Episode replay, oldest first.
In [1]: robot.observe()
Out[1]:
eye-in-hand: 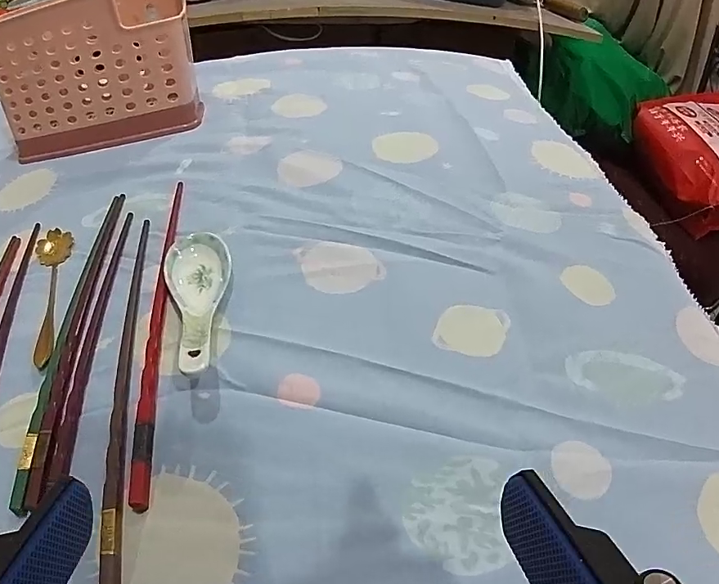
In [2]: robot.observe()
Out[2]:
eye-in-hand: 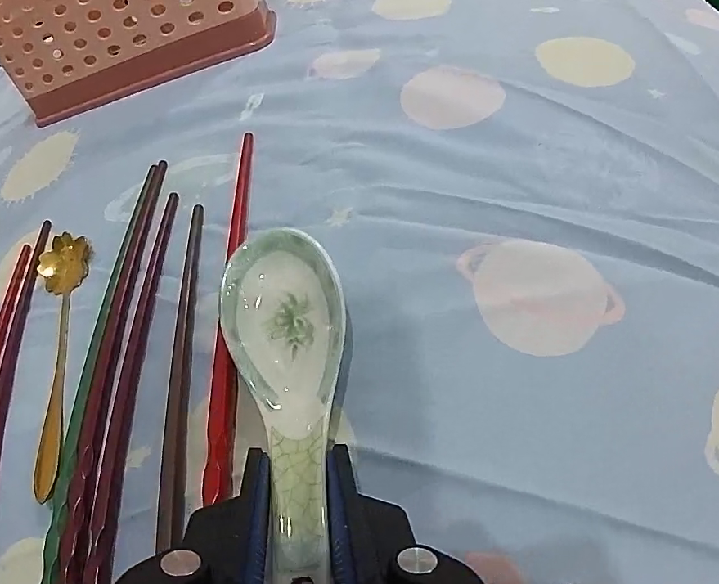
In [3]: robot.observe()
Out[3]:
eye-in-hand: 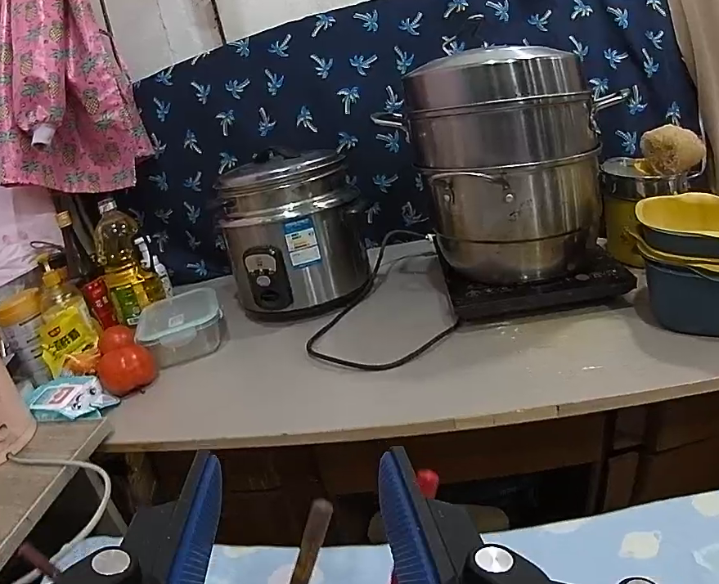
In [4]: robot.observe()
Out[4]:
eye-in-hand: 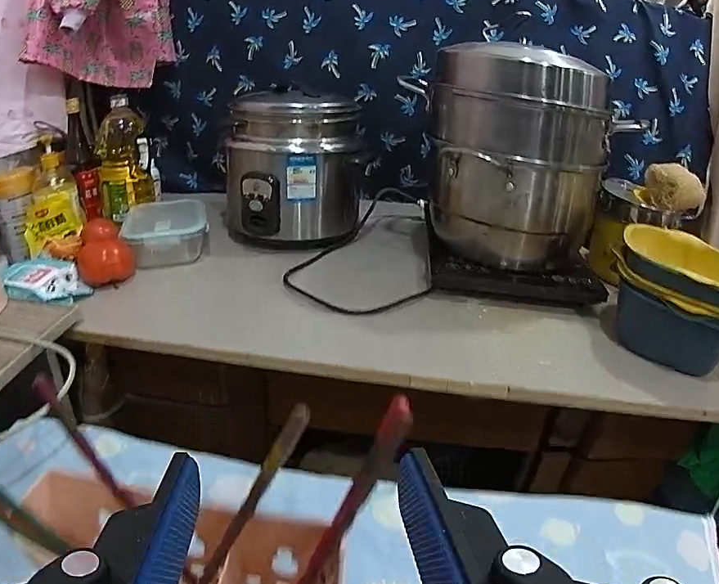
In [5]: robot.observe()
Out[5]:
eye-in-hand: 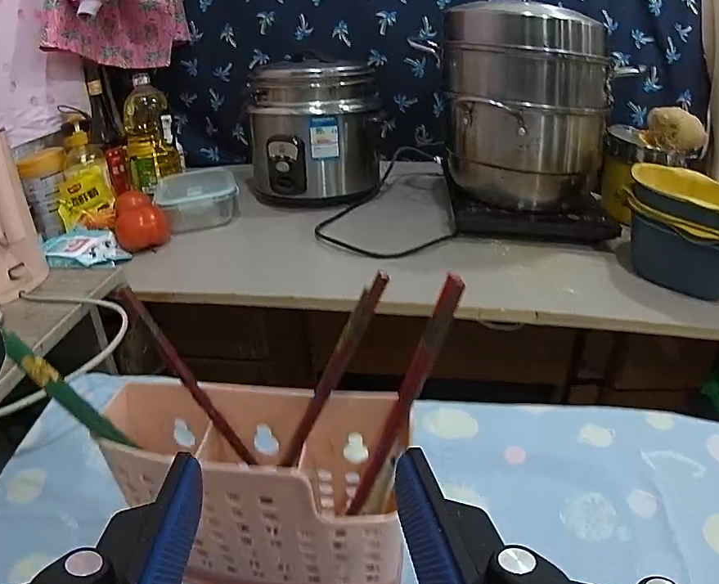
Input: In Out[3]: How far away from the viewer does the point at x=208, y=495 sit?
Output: approximately 0.098 m
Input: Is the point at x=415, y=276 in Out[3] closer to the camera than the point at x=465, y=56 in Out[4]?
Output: no
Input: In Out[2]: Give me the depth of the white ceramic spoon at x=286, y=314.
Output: approximately 0.149 m
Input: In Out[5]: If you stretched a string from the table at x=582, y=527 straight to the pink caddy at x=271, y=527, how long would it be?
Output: approximately 0.253 m
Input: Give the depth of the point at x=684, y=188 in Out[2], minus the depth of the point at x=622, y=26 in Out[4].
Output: -0.668 m
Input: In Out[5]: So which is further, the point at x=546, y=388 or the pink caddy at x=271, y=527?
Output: the point at x=546, y=388
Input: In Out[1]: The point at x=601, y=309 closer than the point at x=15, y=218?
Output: yes
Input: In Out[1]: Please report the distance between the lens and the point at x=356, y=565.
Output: approximately 0.166 m
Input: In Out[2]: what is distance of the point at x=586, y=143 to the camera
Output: approximately 0.185 m
